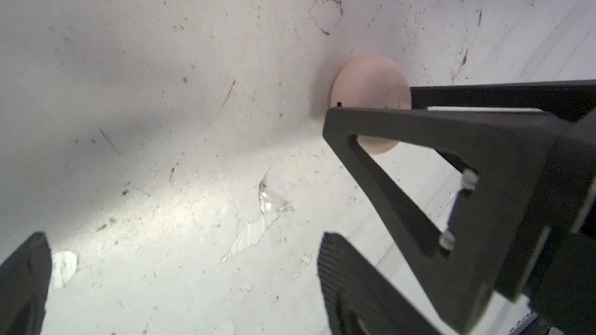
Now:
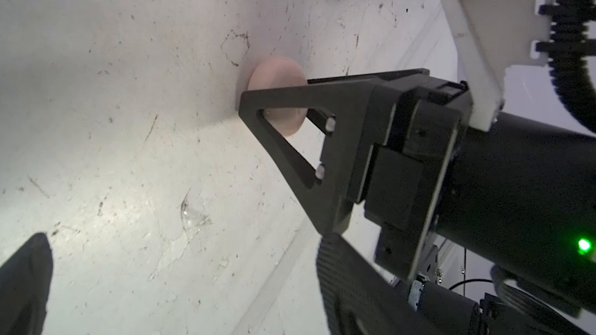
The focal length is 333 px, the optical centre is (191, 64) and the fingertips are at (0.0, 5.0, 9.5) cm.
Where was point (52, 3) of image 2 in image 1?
out of view
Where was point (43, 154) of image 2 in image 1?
[115, 107]
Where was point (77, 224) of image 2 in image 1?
[148, 187]
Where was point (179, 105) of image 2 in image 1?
[259, 72]
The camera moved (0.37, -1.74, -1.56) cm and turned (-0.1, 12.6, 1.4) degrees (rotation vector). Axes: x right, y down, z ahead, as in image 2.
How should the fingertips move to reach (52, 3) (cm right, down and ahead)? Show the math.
Same point in image 1: out of view, so can't triangulate
Depth by eye ~ 13.3 cm
Right of the camera = (x - centre x) * depth / focal length = (52 - 191) * 13.3 / 333 = -5.6 cm
Down from the camera = (y - centre y) * depth / focal length = (3 - 64) * 13.3 / 333 = -2.4 cm
Offset = (right, down, depth) - fingertips = (-5.6, -2.4, 13.3) - (0.0, 5.0, 9.5) = (-5.6, -7.4, 3.8) cm
Between the fingers? no
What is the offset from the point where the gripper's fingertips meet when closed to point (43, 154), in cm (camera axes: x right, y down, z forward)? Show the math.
Same point in image 1: (115, 107)
Lens distortion: small
Corrected for the turn = (115, 107) rotated by (0.1, -12.6, -1.4) degrees = (34, 113)
Shift in y = 113 - 154 = -41 px
Pixels from centre = 113 - 64 = 49 px
Depth = (focal length * move down - pixels from centre * move ahead) / shift = (333 * (-1.74) - 49 * (-1.56)) / (-41) = (-579.42 - (-76.44)) / (-41) = -502.98 / (-41) = 12.3 cm
Right of the camera ~ -5.5 cm
Down from the camera ~ 3.1 cm
Offset = (right, down, depth) - fingertips = (-5.5, 3.1, 12.3) - (0.0, 5.0, 9.5) = (-5.5, -1.9, 2.8) cm
Between the fingers? no
